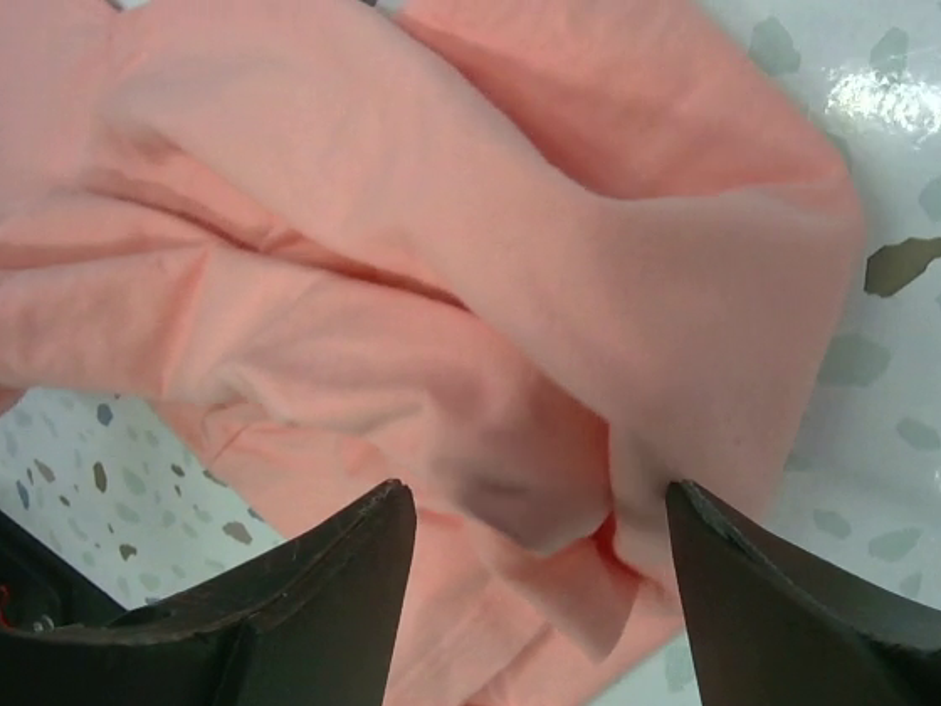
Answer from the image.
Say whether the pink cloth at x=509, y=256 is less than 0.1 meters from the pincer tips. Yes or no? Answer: yes
